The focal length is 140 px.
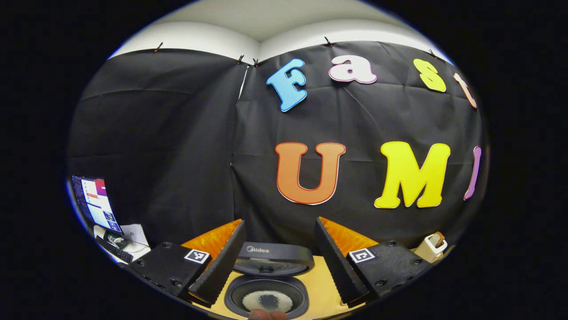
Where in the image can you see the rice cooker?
(266,291)

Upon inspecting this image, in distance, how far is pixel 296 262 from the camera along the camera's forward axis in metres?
0.173

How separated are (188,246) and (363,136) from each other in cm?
56.6

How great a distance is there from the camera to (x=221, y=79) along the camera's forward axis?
2.095 ft

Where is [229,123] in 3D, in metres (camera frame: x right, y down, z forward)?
(-0.298, -0.240, 0.710)

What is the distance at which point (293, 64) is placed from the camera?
23.41 inches

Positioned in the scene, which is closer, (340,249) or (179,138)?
(340,249)

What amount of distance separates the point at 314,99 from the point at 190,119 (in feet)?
1.999

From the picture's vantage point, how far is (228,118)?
0.706 m

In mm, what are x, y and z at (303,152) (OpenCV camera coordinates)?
(85, -45, 581)

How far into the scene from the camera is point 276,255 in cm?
17.2

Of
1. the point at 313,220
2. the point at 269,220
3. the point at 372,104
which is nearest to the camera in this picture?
the point at 372,104

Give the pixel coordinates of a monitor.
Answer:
(93, 204)

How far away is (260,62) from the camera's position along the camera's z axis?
28.50 inches

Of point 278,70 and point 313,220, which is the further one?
point 278,70

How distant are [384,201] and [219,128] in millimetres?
848

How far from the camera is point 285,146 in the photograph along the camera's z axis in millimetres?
622

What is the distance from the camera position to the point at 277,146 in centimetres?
64.3

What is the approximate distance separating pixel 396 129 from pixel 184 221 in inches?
42.21
